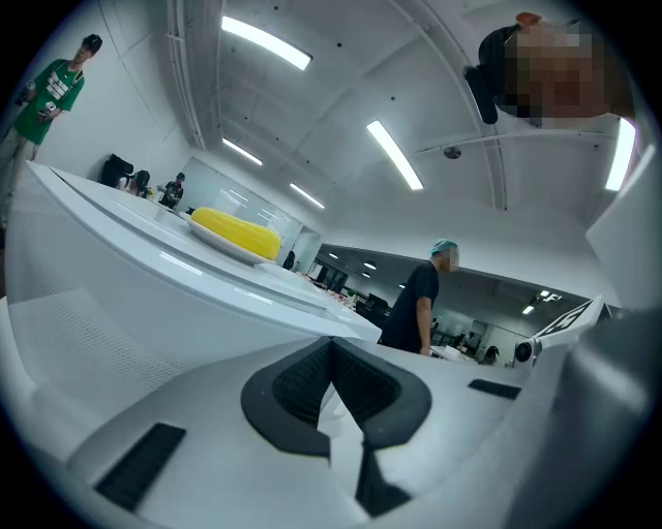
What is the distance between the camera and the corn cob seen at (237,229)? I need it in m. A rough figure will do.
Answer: Depth: 0.20 m.
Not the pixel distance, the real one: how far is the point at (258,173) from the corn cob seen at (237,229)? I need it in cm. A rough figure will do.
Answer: Looks like 548 cm.
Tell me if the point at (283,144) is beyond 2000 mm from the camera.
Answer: yes
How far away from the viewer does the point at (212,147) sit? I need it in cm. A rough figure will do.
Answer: Around 351 cm.
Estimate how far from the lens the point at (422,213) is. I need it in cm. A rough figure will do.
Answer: The point at (422,213) sits about 321 cm away.
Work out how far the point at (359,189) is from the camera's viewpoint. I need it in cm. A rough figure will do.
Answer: Roughly 442 cm.
